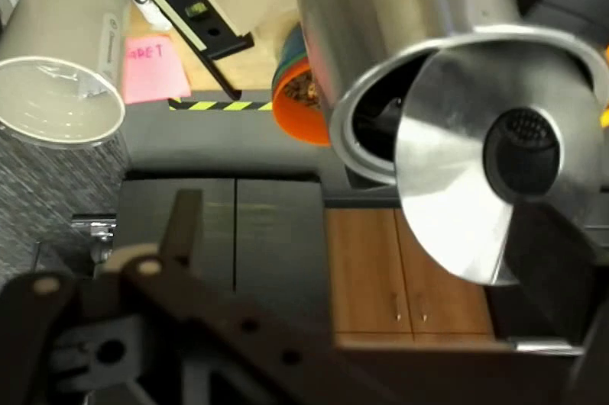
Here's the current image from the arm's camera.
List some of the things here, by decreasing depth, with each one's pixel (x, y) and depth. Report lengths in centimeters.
1. wooden cabinet: [387, 291]; 256.8 cm
2. pink sticky note: [153, 70]; 54.5 cm
3. orange bowl: [301, 122]; 52.7 cm

